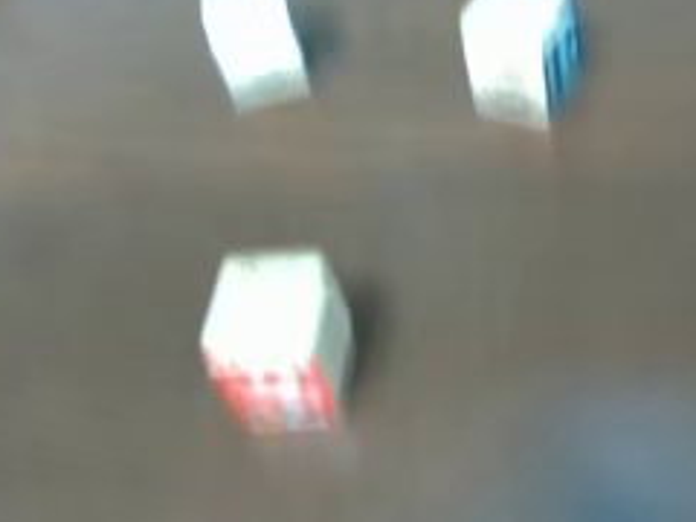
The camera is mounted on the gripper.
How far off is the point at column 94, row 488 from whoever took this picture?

Approximately 10.6 inches

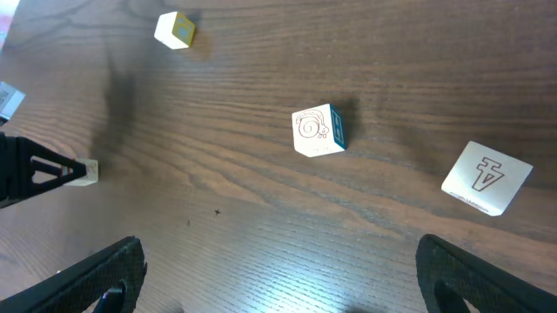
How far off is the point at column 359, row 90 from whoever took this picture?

Approximately 8.9 inches

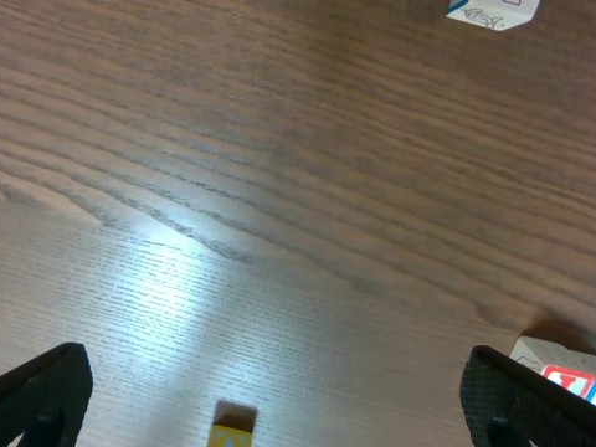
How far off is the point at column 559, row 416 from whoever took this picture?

Approximately 2.6 inches

